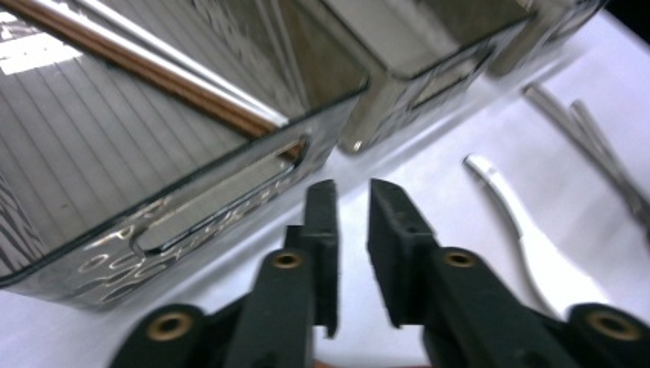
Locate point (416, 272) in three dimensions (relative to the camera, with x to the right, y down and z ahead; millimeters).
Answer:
(20, 20, 74)

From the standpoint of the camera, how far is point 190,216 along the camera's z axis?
180 millimetres

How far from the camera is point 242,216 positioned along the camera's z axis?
180 mm

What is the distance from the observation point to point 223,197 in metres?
0.188

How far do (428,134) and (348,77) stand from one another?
112mm

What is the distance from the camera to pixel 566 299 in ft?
0.658

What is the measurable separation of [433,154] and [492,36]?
0.085m

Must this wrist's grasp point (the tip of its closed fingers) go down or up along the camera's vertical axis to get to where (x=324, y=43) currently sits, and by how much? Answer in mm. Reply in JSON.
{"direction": "up", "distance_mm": 79}

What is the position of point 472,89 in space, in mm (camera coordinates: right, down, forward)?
(131, -84, 293)

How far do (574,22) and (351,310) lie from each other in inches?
12.65

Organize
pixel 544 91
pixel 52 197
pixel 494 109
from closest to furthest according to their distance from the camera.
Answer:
1. pixel 52 197
2. pixel 494 109
3. pixel 544 91

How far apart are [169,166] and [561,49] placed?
416mm

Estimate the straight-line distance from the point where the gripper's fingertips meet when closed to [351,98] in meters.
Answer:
0.056

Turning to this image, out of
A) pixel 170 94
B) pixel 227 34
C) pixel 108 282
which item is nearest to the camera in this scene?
pixel 108 282

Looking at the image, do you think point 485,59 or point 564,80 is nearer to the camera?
point 485,59

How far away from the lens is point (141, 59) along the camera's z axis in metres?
0.206

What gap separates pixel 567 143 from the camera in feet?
0.964

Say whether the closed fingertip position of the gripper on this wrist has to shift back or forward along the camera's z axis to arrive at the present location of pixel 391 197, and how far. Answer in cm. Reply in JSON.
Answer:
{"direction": "back", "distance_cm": 2.1}

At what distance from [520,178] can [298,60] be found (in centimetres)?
19.4

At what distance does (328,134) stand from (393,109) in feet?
0.150

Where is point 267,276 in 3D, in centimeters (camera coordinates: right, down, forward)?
(-1.1, 1.8, 6.5)

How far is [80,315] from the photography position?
0.483ft

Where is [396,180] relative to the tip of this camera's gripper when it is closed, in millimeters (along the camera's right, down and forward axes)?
(39, -10, 113)

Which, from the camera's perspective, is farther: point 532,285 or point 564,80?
point 564,80

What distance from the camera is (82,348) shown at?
14.2 centimetres

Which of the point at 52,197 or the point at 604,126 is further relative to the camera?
the point at 604,126

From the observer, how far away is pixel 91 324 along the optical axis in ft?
0.481
